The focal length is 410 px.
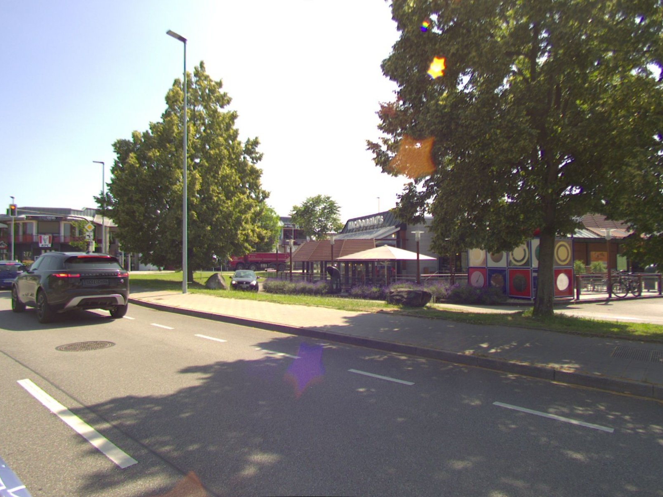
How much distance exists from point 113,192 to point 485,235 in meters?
19.6

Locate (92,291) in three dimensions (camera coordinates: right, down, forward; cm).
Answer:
(-532, 93, 895)

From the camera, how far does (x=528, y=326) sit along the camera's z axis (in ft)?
28.1

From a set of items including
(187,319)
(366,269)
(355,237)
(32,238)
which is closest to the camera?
(187,319)

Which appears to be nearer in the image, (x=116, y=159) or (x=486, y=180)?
(x=486, y=180)

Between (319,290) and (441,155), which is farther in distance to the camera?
(319,290)

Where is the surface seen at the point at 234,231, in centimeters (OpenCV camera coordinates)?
(-485, -81, 2031)

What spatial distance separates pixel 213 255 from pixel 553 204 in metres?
19.3

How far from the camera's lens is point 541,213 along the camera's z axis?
10.2 m

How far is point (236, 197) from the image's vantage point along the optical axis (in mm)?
23095

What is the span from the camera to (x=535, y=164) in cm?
966

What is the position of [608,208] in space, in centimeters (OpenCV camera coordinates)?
(554, -77, 857)

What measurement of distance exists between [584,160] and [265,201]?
21430mm

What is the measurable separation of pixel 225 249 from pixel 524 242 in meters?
15.9

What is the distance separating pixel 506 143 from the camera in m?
7.54

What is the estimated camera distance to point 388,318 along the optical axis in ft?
32.4

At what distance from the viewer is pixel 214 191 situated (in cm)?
2029

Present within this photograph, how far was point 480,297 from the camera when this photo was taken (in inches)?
675

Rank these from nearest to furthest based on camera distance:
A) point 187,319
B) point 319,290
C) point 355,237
point 187,319, point 319,290, point 355,237

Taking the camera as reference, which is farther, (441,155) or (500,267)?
(500,267)

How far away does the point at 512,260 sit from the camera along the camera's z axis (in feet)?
59.2

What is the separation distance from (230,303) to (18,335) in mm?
6294

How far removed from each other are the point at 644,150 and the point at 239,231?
55.5ft
